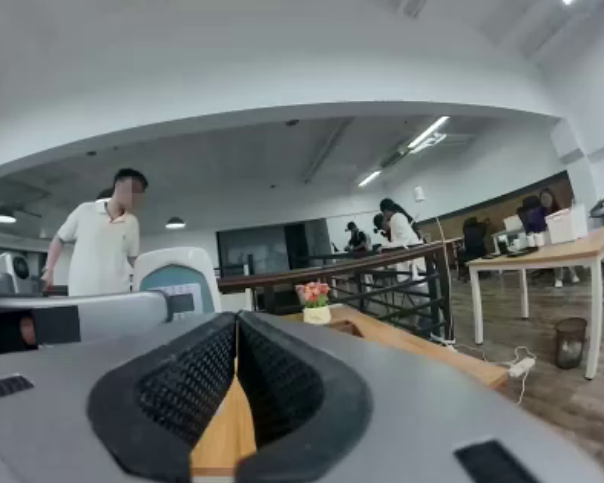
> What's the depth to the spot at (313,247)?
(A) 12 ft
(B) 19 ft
(B)
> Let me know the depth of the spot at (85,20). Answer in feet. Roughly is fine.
3 ft
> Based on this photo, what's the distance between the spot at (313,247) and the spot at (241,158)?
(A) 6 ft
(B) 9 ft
(B)
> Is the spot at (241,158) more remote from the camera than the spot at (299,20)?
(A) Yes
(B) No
(A)
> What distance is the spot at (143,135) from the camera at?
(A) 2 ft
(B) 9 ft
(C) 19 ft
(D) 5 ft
(D)
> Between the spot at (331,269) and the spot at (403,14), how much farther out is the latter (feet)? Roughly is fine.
1 ft
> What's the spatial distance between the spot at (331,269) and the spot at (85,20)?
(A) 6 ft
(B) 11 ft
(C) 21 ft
(B)
